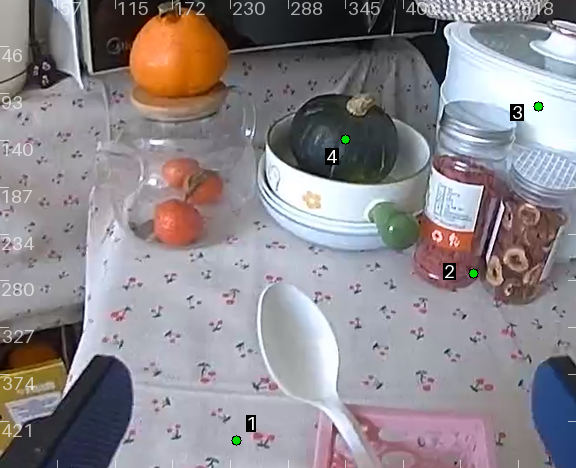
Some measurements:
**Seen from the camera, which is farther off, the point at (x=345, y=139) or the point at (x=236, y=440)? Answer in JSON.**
{"answer": "point at (x=345, y=139)"}

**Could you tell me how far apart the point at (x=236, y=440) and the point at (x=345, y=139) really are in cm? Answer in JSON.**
{"answer_cm": 25.7}

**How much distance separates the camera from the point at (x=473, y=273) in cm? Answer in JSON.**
{"answer_cm": 43.9}

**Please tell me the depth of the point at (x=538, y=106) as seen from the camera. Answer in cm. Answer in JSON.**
{"answer_cm": 38.3}

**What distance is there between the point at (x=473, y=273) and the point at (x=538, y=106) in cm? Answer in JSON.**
{"answer_cm": 14.9}

